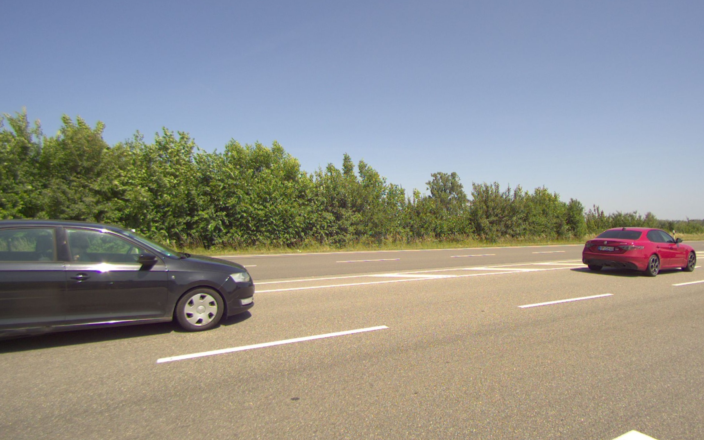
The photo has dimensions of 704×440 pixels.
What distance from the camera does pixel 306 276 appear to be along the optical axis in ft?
32.6

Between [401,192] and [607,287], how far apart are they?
64.0ft

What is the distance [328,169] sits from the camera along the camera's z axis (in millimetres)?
23965

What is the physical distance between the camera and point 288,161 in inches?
850

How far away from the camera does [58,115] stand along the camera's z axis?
20389mm

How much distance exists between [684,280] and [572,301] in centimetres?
541

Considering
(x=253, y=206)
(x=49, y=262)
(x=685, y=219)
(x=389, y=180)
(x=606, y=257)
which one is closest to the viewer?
(x=49, y=262)

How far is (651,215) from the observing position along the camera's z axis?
4509cm

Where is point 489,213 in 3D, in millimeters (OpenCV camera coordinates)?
(10828, -449, 29966)

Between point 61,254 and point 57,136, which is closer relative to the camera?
point 61,254

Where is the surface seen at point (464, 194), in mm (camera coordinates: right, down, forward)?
(9267, -2017, 31395)

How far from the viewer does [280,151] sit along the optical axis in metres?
22.8

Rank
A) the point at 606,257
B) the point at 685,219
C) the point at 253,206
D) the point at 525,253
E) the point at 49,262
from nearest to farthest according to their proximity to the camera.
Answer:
the point at 49,262 < the point at 606,257 < the point at 525,253 < the point at 253,206 < the point at 685,219

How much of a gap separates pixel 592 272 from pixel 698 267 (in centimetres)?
519

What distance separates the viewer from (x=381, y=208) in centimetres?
2625

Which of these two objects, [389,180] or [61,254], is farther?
[389,180]

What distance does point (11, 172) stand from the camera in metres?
16.7

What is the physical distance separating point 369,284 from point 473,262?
240 inches

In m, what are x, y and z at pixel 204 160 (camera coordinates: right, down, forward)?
(-7.57, -2.94, 20.06)

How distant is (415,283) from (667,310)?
4.78 m

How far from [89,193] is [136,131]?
4265 mm

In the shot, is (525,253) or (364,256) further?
(525,253)

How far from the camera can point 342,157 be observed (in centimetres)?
2675
